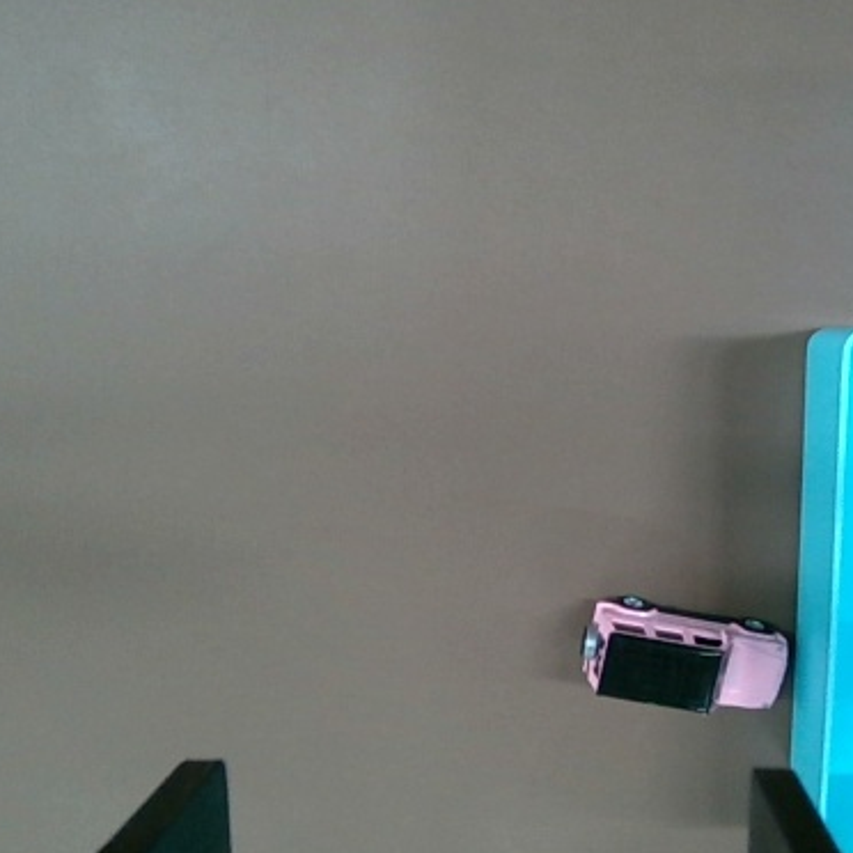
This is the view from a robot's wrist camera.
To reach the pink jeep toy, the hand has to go right.
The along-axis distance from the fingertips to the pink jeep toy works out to 35.9 centimetres.
